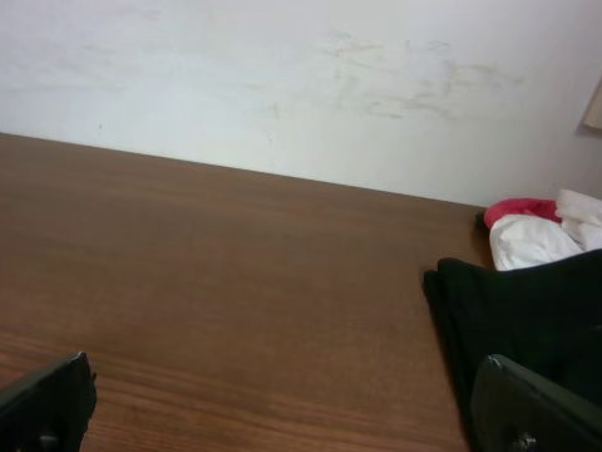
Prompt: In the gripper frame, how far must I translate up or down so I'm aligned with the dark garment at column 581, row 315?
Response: The gripper's vertical error to the dark garment at column 581, row 315, expressed in its own frame, is 157 mm down.

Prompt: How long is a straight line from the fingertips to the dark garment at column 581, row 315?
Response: The fingertips are 387 mm from the dark garment at column 581, row 315.

